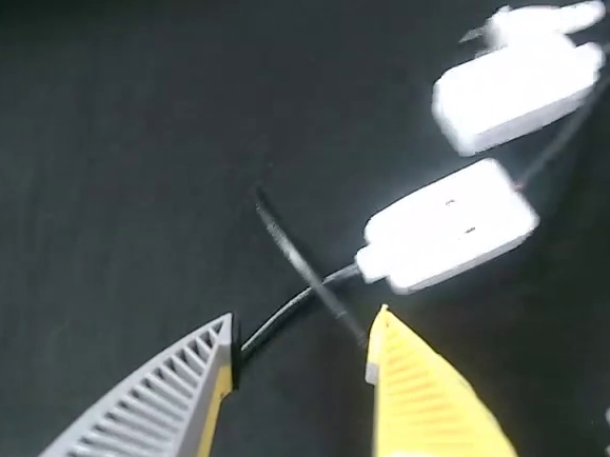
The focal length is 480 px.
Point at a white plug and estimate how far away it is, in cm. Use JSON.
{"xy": [466, 218], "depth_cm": 16.1}
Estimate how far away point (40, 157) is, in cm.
22.5
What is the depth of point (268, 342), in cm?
17.7
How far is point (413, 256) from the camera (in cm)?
16.1
